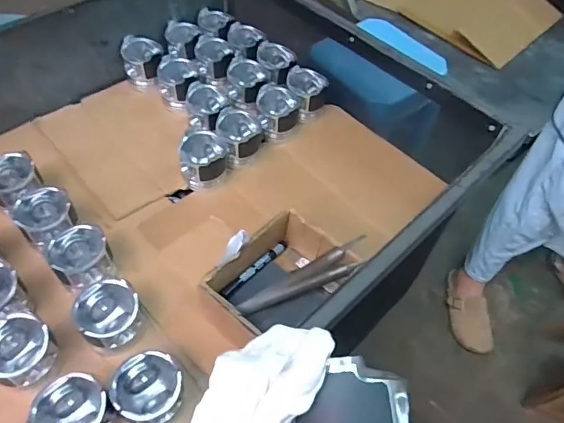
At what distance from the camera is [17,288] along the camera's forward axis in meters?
0.64

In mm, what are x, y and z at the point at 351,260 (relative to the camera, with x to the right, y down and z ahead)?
(102, 72, 678)

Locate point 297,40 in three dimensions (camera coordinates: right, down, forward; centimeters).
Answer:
(3.6, -40.2, 107.9)

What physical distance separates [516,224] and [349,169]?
16.09 inches

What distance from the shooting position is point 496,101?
144.8 cm

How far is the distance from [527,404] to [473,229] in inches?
17.21

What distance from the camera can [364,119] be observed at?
114.7cm

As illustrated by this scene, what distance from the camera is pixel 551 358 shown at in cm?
104.8

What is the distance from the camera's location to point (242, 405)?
27.6cm

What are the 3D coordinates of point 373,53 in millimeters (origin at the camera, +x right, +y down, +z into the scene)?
(167, -289, 840)

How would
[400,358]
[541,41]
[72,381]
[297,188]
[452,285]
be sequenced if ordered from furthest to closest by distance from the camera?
[541,41] → [452,285] → [400,358] → [297,188] → [72,381]

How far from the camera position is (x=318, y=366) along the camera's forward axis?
261 mm

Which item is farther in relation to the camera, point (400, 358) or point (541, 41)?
point (541, 41)

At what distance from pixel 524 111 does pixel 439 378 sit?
0.89 meters

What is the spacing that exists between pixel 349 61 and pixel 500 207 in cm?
48.6

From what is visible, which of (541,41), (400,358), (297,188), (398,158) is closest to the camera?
(297,188)

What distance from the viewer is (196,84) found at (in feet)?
2.87

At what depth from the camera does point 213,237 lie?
30.22 inches

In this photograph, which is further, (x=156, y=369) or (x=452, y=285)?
(x=452, y=285)

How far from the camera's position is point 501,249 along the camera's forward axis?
3.476 ft

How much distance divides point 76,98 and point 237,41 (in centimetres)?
35.1

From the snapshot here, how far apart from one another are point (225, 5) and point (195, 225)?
0.55 meters

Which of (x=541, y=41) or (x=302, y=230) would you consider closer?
(x=302, y=230)
